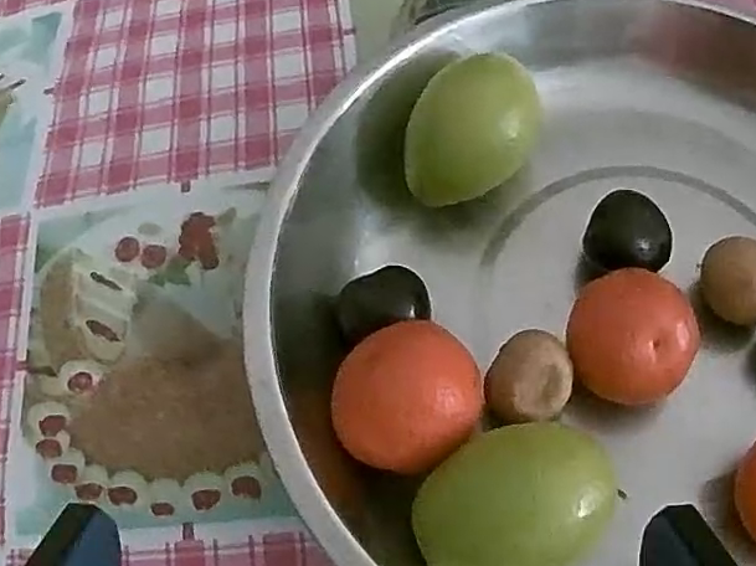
For my lab report, what is the width of the orange located at (410,385), in metres? A rough figure will do. Answer: 0.04 m
Determine the distance from the steel bowl located at (692,104) to the orange located at (410,385). Report lengths in metres. A rough figure will do. Answer: 0.16 m
Which is nearest the camera out of the steel bowl and the orange located at (410,385)? Answer: the orange
